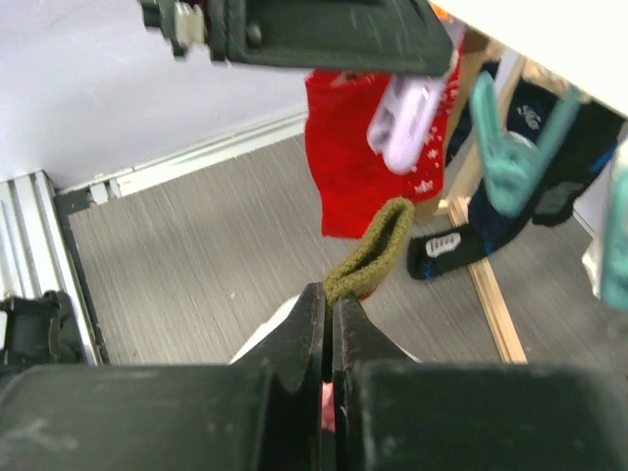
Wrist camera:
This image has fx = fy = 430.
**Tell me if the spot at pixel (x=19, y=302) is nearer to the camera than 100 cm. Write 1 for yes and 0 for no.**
1

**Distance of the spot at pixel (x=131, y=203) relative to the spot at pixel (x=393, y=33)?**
about 57.9 cm

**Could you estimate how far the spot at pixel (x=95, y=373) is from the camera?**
about 3.5 cm

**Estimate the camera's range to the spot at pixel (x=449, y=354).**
about 54.7 cm

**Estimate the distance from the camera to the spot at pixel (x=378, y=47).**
about 14.6 cm

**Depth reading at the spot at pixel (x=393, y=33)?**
about 14.6 cm

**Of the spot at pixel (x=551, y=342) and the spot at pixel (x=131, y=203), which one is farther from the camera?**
the spot at pixel (x=131, y=203)

